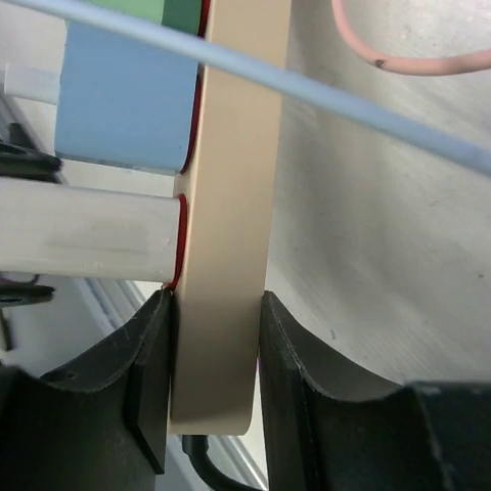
<question>Which of the green USB charger @ (x=181, y=15) or the beige socket strip leaves more empty space between itself and the bottom of the image?</question>
<answer>the green USB charger</answer>
<question>If an object at the centre and the blue charger @ (x=126, y=91) were listed from left to right, would the blue charger @ (x=126, y=91) be listed after or before the centre object?</question>
<answer>before</answer>
<question>Is a leftward sweep from the image centre the one that risks meeting the white charger block @ (x=51, y=229)?</question>
<answer>yes</answer>
<question>Which half of the photo should I crop off to keep the blue charger @ (x=126, y=91), right or left?</question>
<answer>right</answer>
<question>If the picture stays fixed, which way must the frame move to put the white charger block @ (x=51, y=229) in the centre, left or right?</question>
<answer>left</answer>
<question>Reading the picture as a north-up map, is the beige socket strip further south than the blue charger @ (x=126, y=91)?</question>
<answer>yes</answer>
